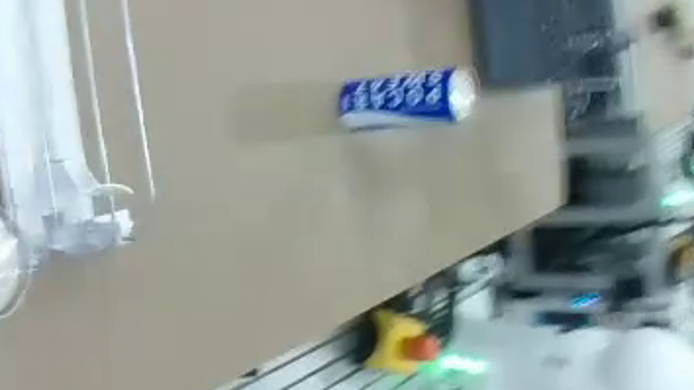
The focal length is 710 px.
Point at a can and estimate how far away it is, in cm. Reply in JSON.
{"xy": [422, 97], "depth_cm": 65.0}
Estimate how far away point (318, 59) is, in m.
0.676
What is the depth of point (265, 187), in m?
0.620
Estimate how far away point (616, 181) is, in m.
2.991
